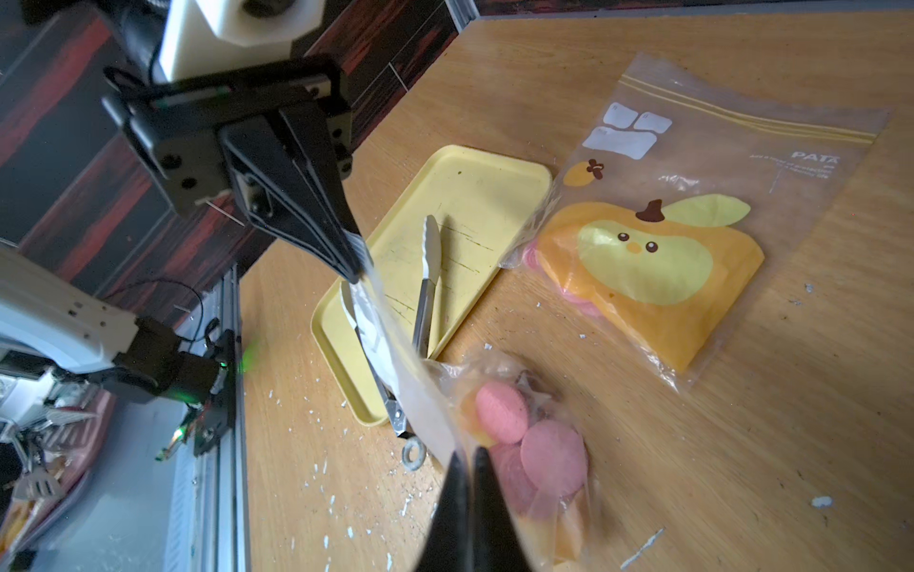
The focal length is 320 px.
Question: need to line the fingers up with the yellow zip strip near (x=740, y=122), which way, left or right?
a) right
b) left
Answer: a

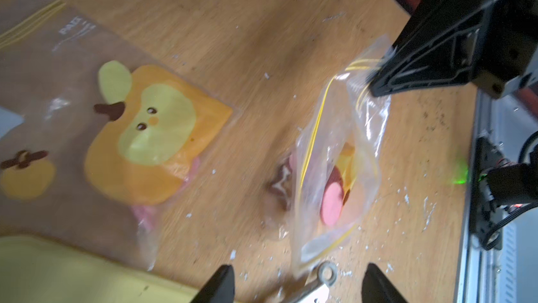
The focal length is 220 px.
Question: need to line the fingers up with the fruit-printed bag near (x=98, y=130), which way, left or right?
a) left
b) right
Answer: a

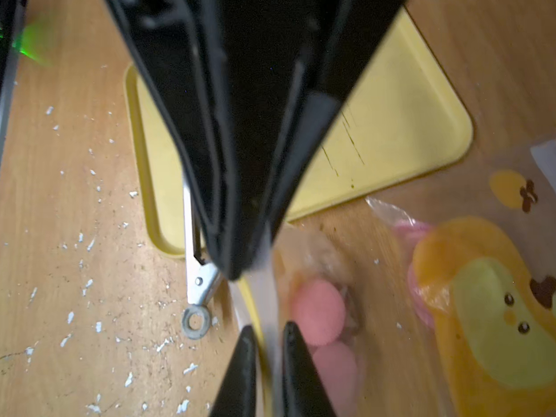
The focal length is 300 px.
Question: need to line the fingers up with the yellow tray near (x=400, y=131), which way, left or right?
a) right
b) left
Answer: a

